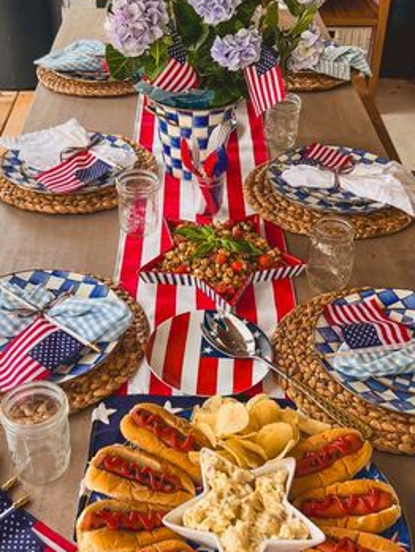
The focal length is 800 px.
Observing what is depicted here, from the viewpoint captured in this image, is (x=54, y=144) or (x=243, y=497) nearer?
(x=243, y=497)

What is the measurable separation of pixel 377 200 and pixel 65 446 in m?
0.84

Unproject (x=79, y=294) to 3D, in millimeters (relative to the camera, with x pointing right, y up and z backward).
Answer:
(-212, -31, -1331)

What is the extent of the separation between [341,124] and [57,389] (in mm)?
1199

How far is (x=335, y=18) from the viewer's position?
138 inches

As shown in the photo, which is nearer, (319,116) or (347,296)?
(347,296)

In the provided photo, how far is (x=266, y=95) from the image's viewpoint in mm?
1487

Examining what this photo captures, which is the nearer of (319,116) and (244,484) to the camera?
(244,484)

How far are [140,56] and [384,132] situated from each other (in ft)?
2.98

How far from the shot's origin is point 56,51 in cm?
230

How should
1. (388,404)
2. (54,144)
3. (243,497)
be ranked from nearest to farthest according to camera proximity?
(243,497) → (388,404) → (54,144)

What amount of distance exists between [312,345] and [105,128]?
910 mm

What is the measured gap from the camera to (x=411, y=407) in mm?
1143

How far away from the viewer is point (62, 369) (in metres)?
1.18

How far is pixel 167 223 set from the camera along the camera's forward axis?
1.51m

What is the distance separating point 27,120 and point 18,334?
0.83 metres

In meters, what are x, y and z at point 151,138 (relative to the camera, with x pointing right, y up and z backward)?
(-0.13, 0.33, -1.89)

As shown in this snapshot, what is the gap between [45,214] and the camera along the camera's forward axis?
5.19 ft

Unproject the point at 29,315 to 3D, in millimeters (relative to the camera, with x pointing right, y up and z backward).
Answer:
(-282, -62, -1269)

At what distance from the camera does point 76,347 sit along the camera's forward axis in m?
1.20

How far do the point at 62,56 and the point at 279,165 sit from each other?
80 centimetres

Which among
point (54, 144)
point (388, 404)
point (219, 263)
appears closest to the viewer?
point (388, 404)

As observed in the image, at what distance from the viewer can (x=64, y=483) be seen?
3.44 feet
